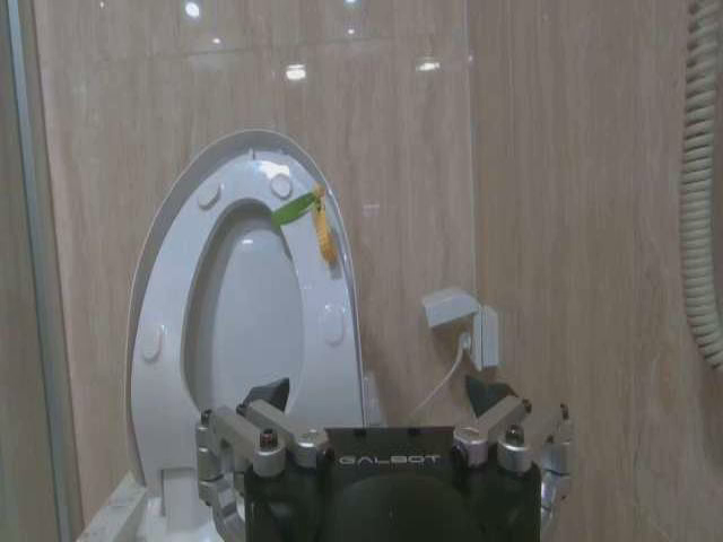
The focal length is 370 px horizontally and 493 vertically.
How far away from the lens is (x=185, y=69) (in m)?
0.890

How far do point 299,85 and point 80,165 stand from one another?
1.875 feet

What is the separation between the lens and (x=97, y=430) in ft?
2.992

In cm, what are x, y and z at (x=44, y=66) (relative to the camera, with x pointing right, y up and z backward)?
(-77.9, 38.3, -88.9)

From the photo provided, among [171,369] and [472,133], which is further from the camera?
[472,133]

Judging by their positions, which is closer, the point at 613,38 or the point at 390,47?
the point at 613,38

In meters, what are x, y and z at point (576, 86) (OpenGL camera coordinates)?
(0.268, 0.180, -0.460)

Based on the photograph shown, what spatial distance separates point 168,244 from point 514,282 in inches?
24.43

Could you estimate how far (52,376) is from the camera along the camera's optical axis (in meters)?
0.896

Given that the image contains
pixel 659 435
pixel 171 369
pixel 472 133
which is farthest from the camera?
pixel 472 133

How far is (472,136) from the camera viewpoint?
0.852 metres

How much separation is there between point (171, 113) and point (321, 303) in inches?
24.11

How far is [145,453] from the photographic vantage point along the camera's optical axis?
57.4 cm

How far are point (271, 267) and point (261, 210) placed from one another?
0.080 metres

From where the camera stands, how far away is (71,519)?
894 mm

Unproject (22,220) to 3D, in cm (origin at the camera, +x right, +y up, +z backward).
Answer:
(-81.6, 9.8, -86.8)

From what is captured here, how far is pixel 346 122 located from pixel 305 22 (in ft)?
0.680

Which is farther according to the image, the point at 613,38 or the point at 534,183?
the point at 534,183

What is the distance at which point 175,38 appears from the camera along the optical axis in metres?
0.886

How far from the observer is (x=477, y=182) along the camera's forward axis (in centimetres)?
85.3

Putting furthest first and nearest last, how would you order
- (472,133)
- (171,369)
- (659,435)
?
(472,133) > (171,369) > (659,435)

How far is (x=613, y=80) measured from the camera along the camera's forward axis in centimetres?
39.1

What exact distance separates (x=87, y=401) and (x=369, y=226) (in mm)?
784
